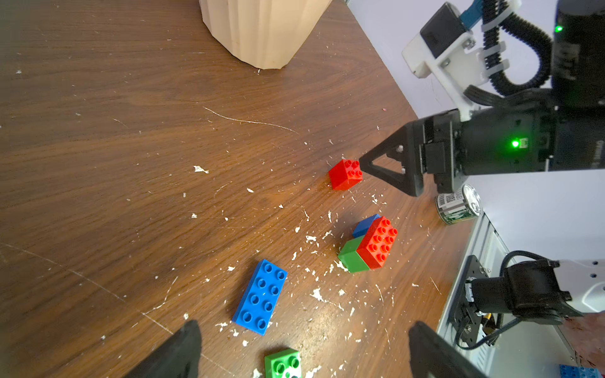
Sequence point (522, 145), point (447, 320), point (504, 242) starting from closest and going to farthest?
point (522, 145) → point (447, 320) → point (504, 242)

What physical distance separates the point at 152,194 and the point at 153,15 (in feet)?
0.79

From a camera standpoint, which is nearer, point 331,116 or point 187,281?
point 187,281

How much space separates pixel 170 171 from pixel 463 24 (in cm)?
29.9

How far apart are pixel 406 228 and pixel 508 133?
0.27 metres

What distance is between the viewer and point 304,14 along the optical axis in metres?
0.28

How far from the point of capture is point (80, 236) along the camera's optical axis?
17.8 centimetres

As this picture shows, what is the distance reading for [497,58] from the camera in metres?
0.17

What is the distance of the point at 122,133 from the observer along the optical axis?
0.22m

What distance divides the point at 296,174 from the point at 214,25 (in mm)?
226

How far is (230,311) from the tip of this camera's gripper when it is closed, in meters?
0.15

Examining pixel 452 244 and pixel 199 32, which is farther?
pixel 452 244

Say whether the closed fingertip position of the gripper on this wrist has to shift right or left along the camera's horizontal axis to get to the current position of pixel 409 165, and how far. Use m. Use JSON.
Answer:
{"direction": "right", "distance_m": 0.103}

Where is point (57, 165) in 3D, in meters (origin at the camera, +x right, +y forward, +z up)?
(-0.215, 0.186, 0.030)

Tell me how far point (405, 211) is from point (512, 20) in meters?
0.31

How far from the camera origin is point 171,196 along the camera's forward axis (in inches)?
8.79

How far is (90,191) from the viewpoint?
0.627 ft

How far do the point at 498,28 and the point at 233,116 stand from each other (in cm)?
28.0

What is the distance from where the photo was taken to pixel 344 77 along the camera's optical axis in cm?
48.2

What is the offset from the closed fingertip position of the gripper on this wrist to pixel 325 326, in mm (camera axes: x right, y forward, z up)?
(28, 167, -94)

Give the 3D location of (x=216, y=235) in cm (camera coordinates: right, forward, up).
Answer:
(-9.5, 23.3, -3.5)

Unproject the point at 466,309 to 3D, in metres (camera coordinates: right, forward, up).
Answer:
(0.316, 0.408, -0.194)

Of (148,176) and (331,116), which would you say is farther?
(331,116)

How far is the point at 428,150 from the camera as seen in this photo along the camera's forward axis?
19.3 cm

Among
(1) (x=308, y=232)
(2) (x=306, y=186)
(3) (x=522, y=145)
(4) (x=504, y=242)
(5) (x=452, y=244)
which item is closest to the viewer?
(3) (x=522, y=145)

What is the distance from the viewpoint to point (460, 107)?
0.19 meters

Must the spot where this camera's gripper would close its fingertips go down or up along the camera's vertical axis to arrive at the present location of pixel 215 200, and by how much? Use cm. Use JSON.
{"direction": "up", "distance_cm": 5.2}
